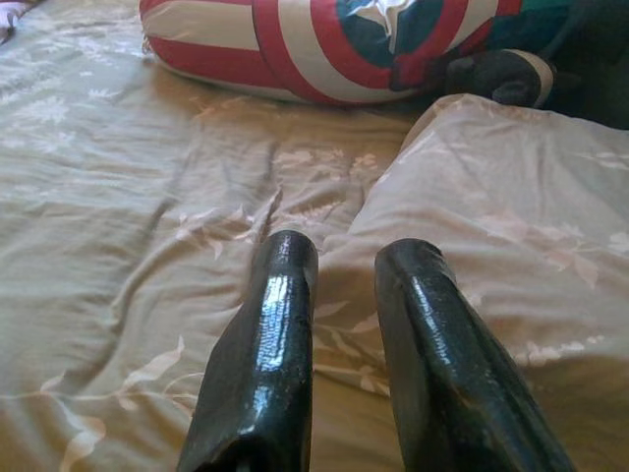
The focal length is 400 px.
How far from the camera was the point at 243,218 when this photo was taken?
518mm

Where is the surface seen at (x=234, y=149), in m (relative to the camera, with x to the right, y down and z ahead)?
(-0.136, -0.142, 0.655)

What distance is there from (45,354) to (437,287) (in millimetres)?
375

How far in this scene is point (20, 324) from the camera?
1.150 feet

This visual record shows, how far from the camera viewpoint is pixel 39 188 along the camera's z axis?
0.50 meters

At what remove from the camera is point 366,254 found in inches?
13.93

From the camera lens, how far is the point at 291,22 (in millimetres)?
688

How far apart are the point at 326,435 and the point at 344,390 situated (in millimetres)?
40

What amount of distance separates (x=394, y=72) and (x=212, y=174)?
1.311 feet

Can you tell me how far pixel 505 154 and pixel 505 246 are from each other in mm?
228

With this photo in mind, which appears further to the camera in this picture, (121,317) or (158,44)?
(158,44)

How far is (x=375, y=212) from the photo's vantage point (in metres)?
0.43

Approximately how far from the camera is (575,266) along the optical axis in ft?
1.20

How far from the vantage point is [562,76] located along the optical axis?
0.79m

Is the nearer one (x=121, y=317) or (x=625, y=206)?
(x=121, y=317)

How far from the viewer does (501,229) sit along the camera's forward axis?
0.41 m

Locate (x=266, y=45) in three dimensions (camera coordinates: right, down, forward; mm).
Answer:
(-89, -341, 706)

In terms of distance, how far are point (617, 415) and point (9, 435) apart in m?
0.45

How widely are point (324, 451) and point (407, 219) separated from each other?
0.23 metres

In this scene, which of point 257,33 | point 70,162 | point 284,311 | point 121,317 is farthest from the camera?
point 257,33

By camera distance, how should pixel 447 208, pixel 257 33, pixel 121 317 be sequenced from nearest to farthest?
pixel 121 317 → pixel 447 208 → pixel 257 33

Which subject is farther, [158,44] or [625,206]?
[158,44]

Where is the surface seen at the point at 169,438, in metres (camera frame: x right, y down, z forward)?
(-0.118, 0.162, 0.315)
